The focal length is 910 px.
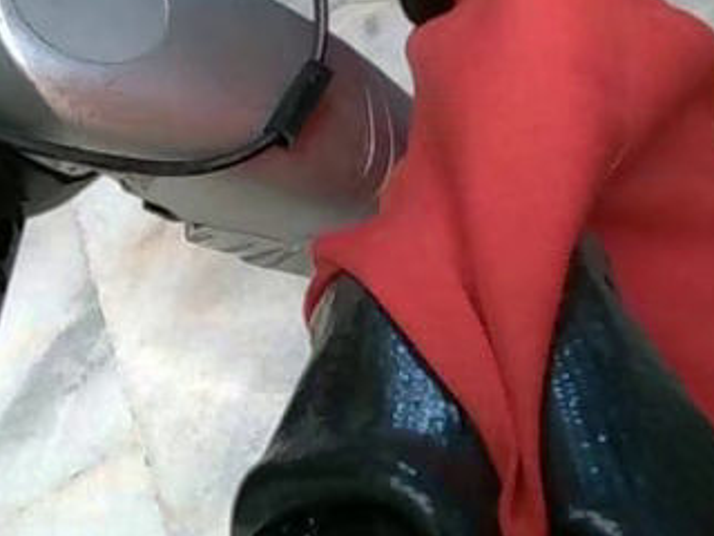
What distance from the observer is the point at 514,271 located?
2.64 inches

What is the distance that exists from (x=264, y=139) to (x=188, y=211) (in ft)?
0.133

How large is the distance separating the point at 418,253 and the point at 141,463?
0.974 metres

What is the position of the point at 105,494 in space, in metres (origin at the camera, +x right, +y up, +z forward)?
(-0.269, -0.239, 0.989)

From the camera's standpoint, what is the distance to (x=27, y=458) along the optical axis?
104.4cm

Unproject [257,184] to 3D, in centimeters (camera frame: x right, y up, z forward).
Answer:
(-3.5, 2.9, 31.2)

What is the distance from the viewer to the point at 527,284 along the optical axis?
0.217 feet

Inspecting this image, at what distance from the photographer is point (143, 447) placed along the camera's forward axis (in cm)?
99.9

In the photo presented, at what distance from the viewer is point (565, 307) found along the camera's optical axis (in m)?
0.066

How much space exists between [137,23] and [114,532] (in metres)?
0.797

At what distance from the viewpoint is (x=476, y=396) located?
6.2 cm

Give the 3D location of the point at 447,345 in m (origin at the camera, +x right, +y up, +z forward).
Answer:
(0.006, -0.005, 0.064)

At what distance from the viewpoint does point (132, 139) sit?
280 mm

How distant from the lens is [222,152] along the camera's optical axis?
11.63 inches

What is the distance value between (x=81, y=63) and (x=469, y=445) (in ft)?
0.761

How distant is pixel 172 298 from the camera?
3.527 ft
